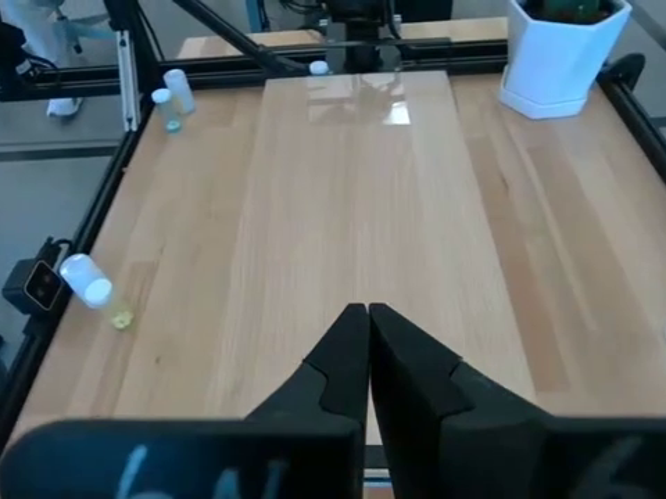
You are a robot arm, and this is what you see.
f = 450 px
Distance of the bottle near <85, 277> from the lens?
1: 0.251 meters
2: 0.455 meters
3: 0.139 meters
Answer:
2: 0.455 meters
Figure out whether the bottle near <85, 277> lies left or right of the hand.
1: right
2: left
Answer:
2: left
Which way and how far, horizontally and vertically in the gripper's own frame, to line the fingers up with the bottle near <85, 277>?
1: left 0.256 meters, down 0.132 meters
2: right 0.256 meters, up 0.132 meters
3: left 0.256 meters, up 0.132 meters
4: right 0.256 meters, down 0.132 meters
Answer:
1: left 0.256 meters, down 0.132 meters
